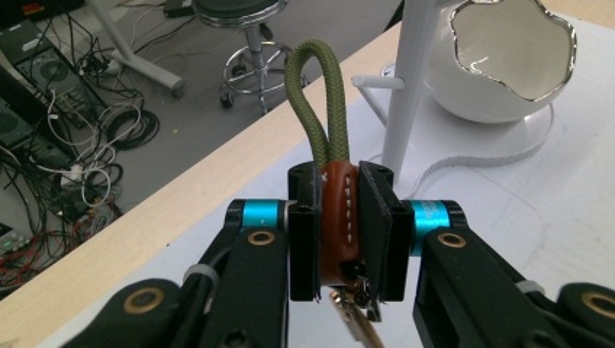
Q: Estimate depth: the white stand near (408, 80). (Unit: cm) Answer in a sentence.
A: In this image, the depth of the white stand near (408, 80) is roughly 20.3 centimetres.
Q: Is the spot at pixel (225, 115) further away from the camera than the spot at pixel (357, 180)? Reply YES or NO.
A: YES
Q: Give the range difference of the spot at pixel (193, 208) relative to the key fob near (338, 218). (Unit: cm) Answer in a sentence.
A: From the viewpoint, the spot at pixel (193, 208) is farther than the key fob near (338, 218) by approximately 25.6 centimetres.
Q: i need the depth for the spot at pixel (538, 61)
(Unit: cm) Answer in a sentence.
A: From the viewpoint of this photo, the spot at pixel (538, 61) is 32.3 centimetres away.
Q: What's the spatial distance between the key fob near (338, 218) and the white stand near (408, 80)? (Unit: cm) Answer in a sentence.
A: The 3D distance between the key fob near (338, 218) and the white stand near (408, 80) comes to 14.1 centimetres.
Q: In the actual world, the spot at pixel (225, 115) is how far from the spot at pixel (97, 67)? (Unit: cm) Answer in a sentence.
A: The spot at pixel (97, 67) lies at a distance from the spot at pixel (225, 115) of about 80.7 centimetres.
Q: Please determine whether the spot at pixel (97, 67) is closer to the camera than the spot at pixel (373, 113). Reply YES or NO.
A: NO
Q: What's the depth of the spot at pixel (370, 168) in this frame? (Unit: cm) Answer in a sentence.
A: Seen from the camera, the spot at pixel (370, 168) lies at a depth of 10.4 centimetres.
